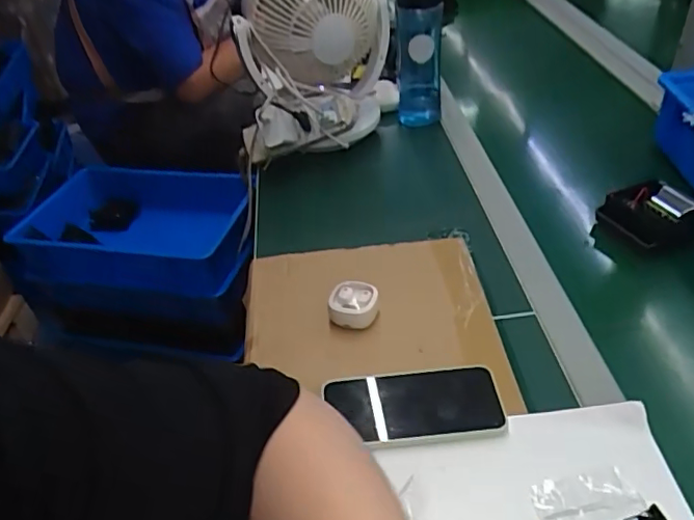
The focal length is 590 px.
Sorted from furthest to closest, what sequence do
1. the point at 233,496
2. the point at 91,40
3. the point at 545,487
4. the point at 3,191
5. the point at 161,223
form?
the point at 3,191 → the point at 91,40 → the point at 161,223 → the point at 545,487 → the point at 233,496

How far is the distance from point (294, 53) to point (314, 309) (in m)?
0.462

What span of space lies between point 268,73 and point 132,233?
0.584 meters

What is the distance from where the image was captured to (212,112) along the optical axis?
4.969 ft

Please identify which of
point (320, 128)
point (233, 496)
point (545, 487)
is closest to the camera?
point (233, 496)

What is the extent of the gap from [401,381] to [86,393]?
321mm

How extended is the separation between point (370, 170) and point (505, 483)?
63.2 cm

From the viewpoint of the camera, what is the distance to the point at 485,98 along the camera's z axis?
250.2cm

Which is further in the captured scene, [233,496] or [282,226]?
[282,226]

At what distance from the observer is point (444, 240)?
0.726 m

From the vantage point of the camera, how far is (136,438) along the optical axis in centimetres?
28.5

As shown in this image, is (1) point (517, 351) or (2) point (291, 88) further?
(2) point (291, 88)

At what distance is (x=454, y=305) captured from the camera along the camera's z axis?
62.6 cm

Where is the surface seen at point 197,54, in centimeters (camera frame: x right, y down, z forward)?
(-39.6, -54.4, 161.7)

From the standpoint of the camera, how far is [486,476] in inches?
18.09

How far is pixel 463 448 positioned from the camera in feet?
1.581

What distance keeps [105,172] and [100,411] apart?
1186 mm

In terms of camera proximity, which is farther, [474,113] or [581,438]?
[474,113]

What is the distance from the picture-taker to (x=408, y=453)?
0.480 metres

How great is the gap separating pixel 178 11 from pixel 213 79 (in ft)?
0.744

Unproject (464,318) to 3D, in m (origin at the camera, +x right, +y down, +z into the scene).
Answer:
(0.124, 0.061, 0.612)

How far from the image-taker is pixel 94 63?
1797 mm

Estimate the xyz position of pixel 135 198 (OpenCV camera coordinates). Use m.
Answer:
(-0.481, -0.137, 1.360)
